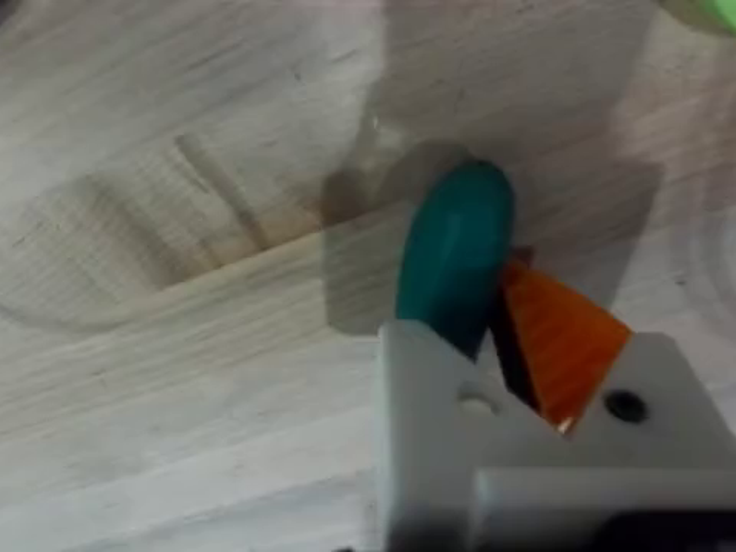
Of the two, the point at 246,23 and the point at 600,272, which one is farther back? the point at 600,272
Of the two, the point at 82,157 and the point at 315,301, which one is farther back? the point at 315,301
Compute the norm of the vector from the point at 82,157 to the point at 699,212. 178 millimetres
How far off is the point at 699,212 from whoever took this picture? 169 millimetres
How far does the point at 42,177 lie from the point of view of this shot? 153 millimetres
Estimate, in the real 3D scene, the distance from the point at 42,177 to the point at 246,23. 72 millimetres
